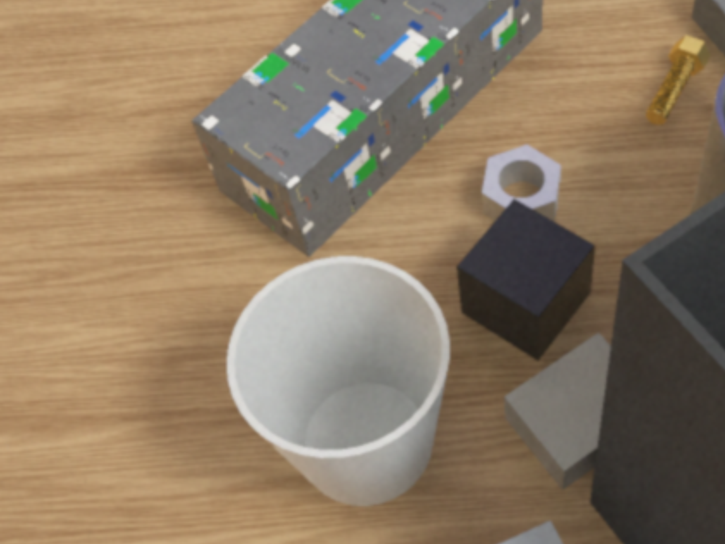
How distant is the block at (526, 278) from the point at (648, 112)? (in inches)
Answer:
5.7 inches
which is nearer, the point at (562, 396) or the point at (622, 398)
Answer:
the point at (622, 398)
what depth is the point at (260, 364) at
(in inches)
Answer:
20.2 inches
